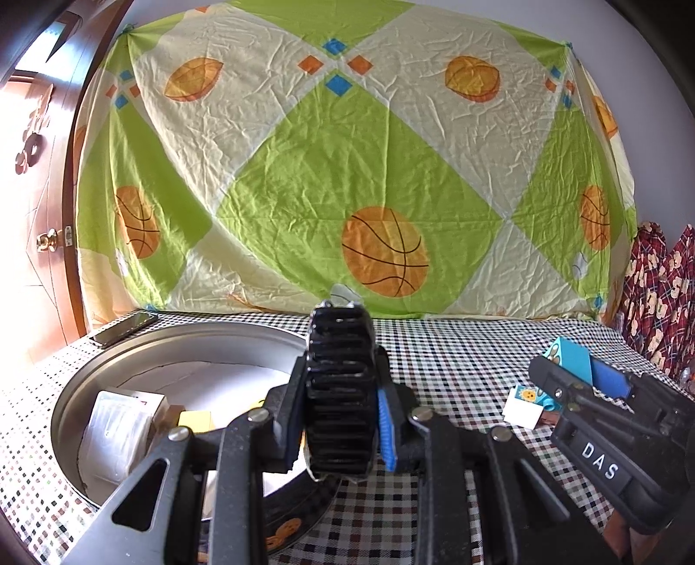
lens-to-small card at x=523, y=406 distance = 204 mm
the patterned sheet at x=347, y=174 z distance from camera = 406 mm
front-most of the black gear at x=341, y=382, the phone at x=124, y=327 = the black gear
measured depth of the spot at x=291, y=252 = 456 mm
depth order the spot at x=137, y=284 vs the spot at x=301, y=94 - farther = the spot at x=137, y=284
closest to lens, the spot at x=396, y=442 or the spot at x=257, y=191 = the spot at x=396, y=442
